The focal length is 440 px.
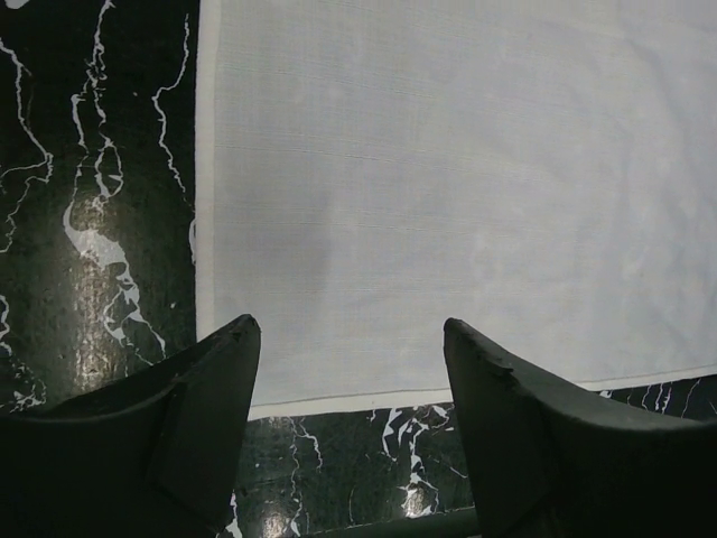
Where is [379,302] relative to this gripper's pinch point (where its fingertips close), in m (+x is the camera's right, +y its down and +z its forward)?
(0.013, -0.002, 0.110)

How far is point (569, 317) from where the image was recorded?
0.310 meters

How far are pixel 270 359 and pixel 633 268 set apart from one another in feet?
0.887

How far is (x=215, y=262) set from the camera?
22.6 cm

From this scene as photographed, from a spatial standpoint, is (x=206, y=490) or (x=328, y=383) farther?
(x=328, y=383)

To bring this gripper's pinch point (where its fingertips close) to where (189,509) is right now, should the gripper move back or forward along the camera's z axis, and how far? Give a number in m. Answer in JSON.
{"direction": "back", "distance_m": 0.060}

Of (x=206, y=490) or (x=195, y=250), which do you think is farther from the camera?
(x=195, y=250)

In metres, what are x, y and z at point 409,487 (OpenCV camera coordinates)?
(0.033, 0.143, 0.291)

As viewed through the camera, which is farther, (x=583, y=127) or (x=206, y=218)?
(x=583, y=127)

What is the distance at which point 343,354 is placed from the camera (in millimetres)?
258

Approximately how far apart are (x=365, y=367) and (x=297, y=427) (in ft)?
0.175

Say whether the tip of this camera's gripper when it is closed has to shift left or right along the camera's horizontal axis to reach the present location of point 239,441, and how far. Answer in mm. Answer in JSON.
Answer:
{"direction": "left", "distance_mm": 33}

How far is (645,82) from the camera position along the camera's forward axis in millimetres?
297

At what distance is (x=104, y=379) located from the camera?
21.8 centimetres

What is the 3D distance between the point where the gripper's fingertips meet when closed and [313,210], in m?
0.106

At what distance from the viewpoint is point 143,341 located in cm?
22.1

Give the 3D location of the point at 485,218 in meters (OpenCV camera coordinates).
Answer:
(0.079, -0.035, 0.273)

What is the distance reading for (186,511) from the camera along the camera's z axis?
0.088 metres

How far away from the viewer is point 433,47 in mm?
244

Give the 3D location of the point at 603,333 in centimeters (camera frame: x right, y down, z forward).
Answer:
(18.1, 4.5, 32.3)

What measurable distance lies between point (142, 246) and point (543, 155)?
243 mm

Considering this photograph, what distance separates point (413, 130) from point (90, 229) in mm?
175

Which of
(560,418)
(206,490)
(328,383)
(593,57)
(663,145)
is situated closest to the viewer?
(560,418)

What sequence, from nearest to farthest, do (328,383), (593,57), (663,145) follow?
(328,383)
(593,57)
(663,145)

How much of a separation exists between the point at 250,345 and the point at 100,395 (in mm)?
57

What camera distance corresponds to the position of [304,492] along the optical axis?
0.871ft

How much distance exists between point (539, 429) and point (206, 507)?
75 mm
